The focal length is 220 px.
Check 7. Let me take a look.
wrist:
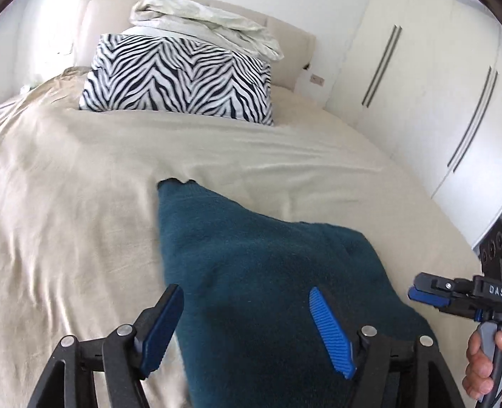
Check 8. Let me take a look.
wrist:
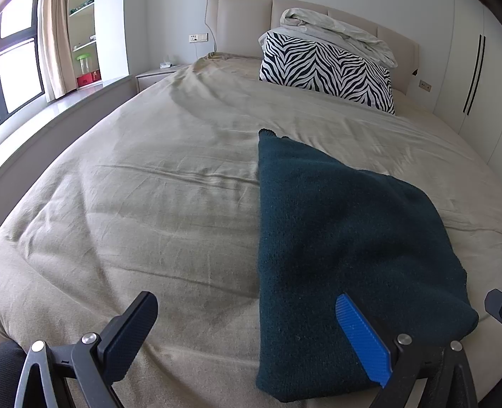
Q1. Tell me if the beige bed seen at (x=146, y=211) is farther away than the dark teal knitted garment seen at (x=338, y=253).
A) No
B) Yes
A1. B

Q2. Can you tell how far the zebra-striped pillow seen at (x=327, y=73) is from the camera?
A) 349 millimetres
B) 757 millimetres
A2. B

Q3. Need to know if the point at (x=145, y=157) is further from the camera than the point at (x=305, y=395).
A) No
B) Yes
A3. B

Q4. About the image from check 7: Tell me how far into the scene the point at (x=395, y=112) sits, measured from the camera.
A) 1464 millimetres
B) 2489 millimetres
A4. A

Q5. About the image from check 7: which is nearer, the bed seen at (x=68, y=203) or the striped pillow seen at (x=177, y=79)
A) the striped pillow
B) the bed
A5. B

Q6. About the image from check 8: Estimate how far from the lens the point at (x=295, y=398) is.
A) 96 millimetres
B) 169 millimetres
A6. A

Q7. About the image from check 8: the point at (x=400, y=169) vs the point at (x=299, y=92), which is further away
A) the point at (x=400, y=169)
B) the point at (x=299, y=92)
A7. B

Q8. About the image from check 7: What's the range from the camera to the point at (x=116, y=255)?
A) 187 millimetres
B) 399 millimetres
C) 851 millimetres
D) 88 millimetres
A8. A

